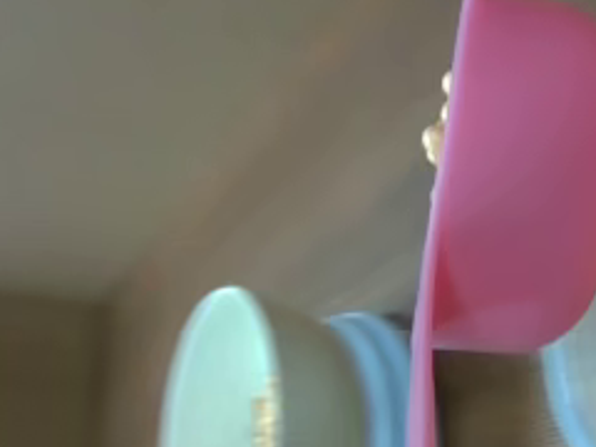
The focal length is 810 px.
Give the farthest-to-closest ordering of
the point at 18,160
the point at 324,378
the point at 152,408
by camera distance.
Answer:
the point at 152,408 → the point at 18,160 → the point at 324,378

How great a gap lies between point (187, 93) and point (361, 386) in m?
0.404

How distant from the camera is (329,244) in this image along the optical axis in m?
0.589

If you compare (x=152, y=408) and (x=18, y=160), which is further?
(x=152, y=408)

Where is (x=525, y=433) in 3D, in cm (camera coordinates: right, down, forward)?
(10.8, 10.0, 36.6)

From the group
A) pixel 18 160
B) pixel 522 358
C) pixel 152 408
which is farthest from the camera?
pixel 152 408

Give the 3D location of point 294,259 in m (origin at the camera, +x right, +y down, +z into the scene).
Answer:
(0.000, 0.029, 0.640)

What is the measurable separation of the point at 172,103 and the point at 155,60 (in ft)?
0.206

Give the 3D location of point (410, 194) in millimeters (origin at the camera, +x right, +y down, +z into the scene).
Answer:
(71, -17, 498)

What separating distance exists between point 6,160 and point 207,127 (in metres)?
0.207

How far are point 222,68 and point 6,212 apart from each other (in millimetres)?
372

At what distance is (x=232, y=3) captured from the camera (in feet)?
2.125

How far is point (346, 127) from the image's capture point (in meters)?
0.594

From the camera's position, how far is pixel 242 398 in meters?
0.528

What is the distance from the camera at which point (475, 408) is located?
1.329 feet

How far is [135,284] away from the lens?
42.70 inches

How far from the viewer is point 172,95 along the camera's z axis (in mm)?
759

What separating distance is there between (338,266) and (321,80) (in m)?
0.162

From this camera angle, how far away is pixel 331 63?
0.639 meters

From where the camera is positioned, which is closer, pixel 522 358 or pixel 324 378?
pixel 522 358

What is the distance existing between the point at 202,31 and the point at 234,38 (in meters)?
0.026

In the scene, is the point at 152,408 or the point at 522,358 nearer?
the point at 522,358

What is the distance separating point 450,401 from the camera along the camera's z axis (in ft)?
1.391
